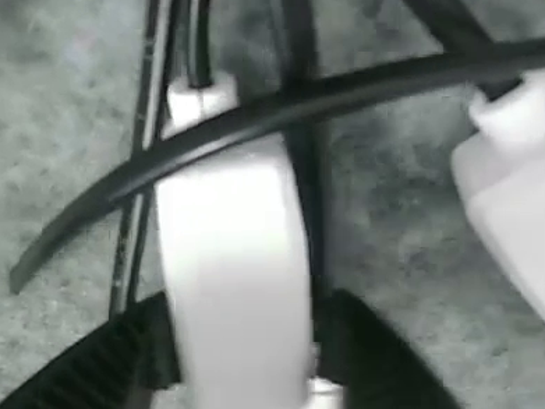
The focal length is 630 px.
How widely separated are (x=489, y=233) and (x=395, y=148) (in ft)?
0.073

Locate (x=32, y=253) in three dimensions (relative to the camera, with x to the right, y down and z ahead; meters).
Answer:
(-0.049, 0.010, 0.125)

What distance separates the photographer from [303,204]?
0.391ft

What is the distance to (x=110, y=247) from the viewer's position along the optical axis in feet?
0.429

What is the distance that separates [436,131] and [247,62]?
3.5cm

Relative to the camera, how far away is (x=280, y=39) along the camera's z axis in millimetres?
99

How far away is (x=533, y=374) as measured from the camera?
0.488 ft

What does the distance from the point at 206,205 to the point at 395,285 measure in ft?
0.168

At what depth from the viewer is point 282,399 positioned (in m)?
0.116

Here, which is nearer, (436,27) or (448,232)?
(436,27)

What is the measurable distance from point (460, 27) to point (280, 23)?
0.026 meters

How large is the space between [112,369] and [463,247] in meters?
0.071

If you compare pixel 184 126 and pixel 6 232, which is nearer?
pixel 184 126

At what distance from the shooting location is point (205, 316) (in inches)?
4.19

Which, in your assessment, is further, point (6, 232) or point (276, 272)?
point (6, 232)

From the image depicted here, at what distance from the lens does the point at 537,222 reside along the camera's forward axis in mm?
102

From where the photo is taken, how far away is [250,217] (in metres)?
0.103

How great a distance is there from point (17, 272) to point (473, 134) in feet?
0.311

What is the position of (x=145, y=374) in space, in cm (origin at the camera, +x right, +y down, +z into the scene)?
(-2.1, 2.9, 10.6)

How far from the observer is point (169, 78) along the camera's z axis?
0.108 meters

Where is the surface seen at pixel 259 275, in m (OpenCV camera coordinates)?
(-0.002, 0.012, 0.107)
